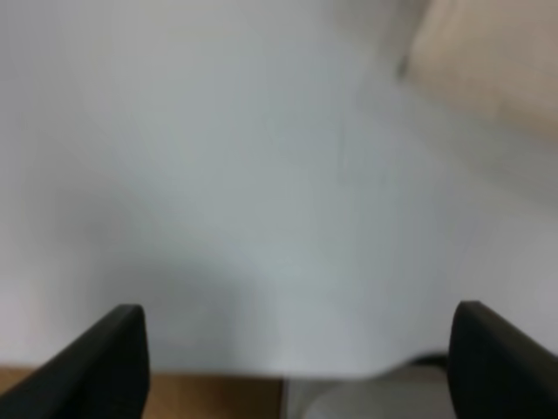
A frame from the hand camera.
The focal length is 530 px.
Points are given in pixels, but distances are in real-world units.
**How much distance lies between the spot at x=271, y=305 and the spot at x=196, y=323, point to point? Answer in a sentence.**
The spot at x=271, y=305 and the spot at x=196, y=323 sit about 52 mm from each other.

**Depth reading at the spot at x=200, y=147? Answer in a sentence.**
Relative to the camera, the spot at x=200, y=147 sits at a depth of 326 mm.

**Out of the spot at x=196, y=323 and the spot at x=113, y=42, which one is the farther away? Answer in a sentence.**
Between the spot at x=196, y=323 and the spot at x=113, y=42, the one lying at greater depth is the spot at x=196, y=323.

